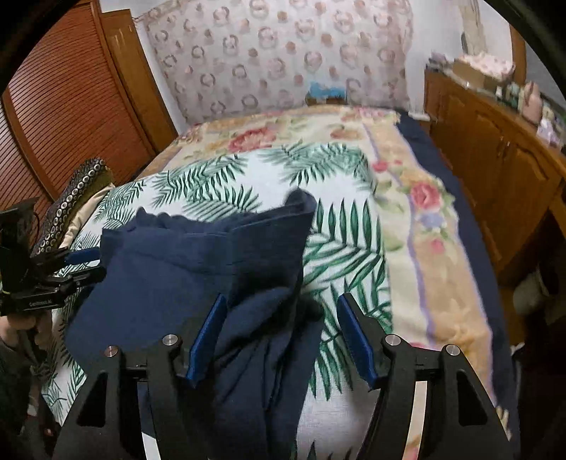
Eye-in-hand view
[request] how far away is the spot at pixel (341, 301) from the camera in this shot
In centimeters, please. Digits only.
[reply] 10.3
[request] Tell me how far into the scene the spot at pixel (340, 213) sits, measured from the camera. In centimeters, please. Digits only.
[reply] 20.0
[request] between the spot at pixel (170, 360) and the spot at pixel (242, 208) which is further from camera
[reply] spot at pixel (242, 208)
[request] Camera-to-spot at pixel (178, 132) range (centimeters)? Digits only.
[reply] 194.5
